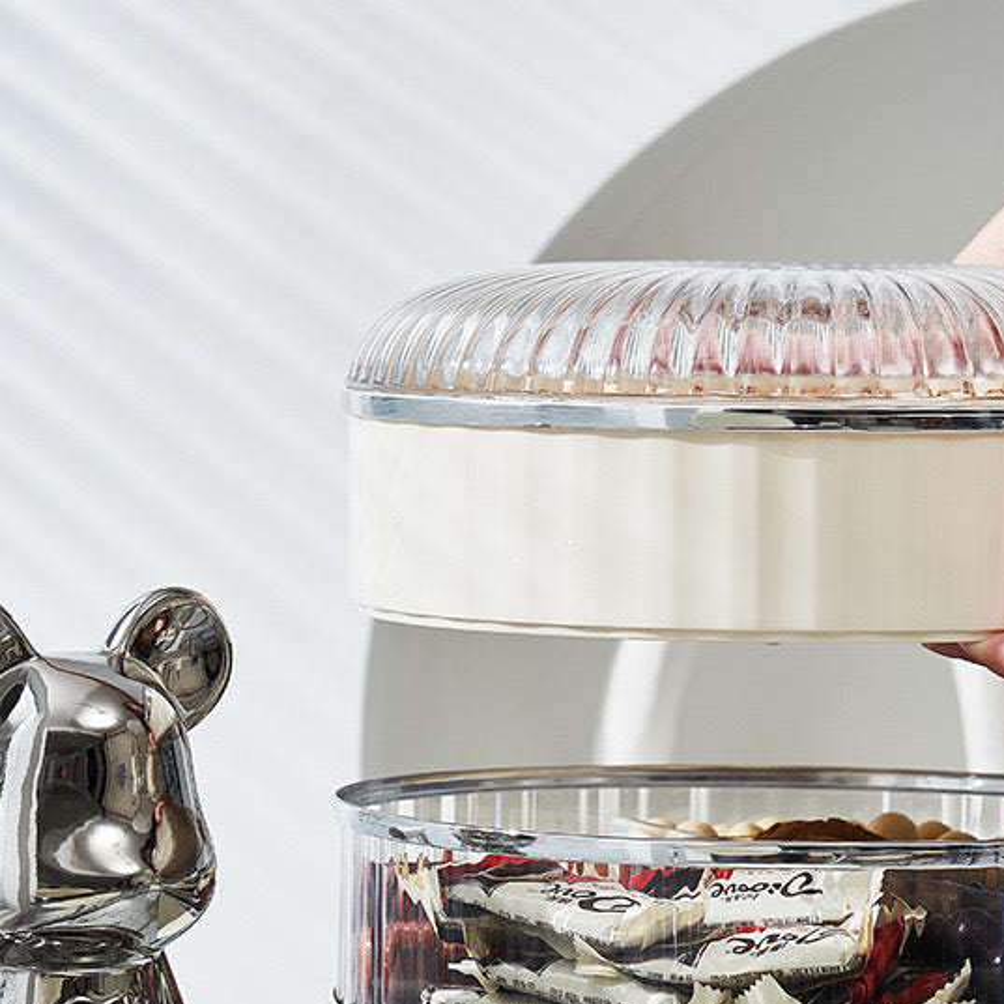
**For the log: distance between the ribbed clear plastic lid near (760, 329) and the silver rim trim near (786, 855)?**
around 14.6 centimetres

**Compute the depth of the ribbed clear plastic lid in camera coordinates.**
around 96.3 centimetres

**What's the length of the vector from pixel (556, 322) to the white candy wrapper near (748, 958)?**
around 18.7 centimetres

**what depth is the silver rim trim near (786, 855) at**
around 93.3 centimetres

